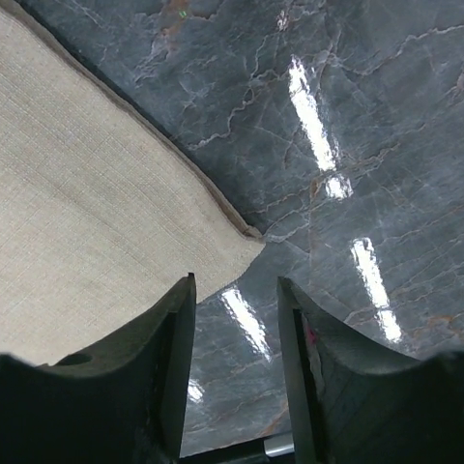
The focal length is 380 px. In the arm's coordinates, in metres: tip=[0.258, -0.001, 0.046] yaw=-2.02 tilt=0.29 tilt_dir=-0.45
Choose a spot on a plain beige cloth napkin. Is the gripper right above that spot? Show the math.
Plain beige cloth napkin: pixel (72, 215)
Spot straight below the gripper: (236, 233)
Error right in the picture ≈ -0.075 m
Error up in the picture ≈ 0.012 m
Picture right, in the arm's axes = (cos(yaw), sin(yaw)) = (cos(-2.02), sin(-2.02)) = (-0.434, -0.901)
Picture up, in the arm's axes = (-sin(yaw), cos(yaw)) = (0.901, -0.434)
Move = error right × picture right + error up × picture up = -0.075 × (-0.434, -0.901) + 0.012 × (0.901, -0.434) = (0.043, 0.062) m
New position = tip + move = (0.258, -0.001) + (0.043, 0.062) = (0.301, 0.061) m
Length of the move = √(0.043² + 0.062²) = 0.075 m
Lined up (within 0.02 m)? 0.075 ≥ 0.02, so no
